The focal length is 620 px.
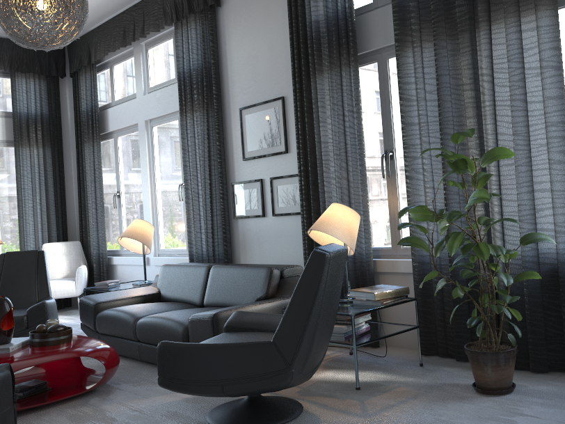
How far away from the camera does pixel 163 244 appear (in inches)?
263

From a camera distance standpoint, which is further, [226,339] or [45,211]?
[45,211]

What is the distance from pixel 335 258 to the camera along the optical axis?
2.84 metres

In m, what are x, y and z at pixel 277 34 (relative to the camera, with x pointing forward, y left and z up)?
(5.03, 0.04, 1.46)

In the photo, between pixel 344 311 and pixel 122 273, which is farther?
pixel 122 273

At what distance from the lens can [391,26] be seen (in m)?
4.15

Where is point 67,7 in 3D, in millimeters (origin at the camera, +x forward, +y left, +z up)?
(3774, 1307, 1247)

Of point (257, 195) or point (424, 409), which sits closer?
point (424, 409)

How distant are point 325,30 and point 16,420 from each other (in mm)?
3123

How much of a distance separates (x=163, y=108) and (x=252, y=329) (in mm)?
3661

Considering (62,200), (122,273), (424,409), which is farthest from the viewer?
(62,200)

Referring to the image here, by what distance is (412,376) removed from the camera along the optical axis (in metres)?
3.53

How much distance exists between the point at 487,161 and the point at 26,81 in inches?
245

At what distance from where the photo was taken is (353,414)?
2.96m

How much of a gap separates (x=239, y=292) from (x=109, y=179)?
3.75 meters

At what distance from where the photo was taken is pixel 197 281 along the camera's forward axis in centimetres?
481

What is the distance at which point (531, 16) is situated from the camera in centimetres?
335

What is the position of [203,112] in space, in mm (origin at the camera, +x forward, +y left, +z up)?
(5720, 730, 923)

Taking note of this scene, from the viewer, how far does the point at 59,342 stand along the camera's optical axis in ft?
12.3

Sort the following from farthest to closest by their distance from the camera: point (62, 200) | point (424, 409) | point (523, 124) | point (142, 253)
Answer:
point (62, 200)
point (142, 253)
point (523, 124)
point (424, 409)

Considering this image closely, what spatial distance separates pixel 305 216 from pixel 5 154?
14.9 ft

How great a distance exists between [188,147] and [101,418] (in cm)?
315

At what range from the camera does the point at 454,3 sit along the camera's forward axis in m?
3.69
